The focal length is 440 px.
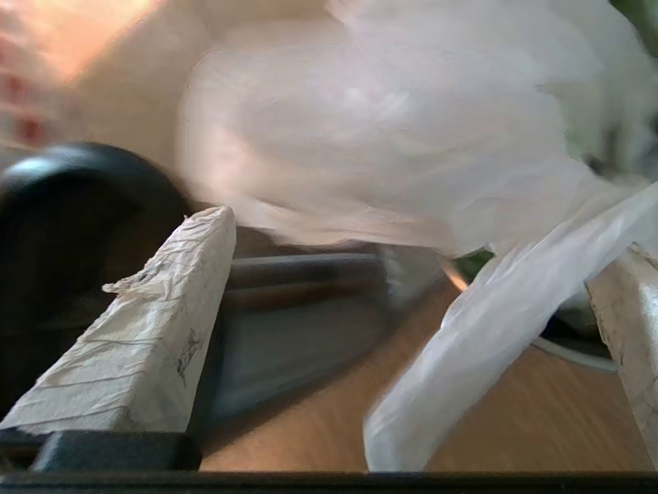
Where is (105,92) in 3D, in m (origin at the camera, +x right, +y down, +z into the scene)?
(-0.335, -0.233, 0.700)

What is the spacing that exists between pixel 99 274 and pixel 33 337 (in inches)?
2.36

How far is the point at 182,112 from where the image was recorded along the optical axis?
65.1cm

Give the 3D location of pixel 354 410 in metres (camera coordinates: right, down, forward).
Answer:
(0.030, 0.194, 0.524)

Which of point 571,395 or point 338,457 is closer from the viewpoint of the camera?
point 571,395

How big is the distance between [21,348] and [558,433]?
0.485m

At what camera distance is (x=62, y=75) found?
0.731 meters

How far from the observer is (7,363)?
0.312 metres

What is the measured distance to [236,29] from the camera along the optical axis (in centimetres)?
62.6

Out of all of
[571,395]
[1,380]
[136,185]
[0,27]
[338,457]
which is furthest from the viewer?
[0,27]

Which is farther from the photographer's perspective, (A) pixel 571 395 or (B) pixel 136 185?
(A) pixel 571 395

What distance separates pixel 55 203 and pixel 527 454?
0.488m

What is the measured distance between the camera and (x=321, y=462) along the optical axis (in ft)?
1.747

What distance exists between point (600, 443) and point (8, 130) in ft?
2.530

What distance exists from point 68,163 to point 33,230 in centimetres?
8.0

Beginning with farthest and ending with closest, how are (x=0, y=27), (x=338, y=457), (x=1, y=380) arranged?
(x=0, y=27)
(x=338, y=457)
(x=1, y=380)

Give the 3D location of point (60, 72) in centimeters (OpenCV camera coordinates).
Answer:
(-41.9, -27.4, 73.2)

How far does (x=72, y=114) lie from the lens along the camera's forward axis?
702 mm

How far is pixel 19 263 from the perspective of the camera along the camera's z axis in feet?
1.063

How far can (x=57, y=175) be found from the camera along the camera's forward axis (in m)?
0.283

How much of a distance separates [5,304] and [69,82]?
0.533 meters

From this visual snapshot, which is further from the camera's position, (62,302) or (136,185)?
(62,302)

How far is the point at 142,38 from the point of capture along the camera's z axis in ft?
2.244
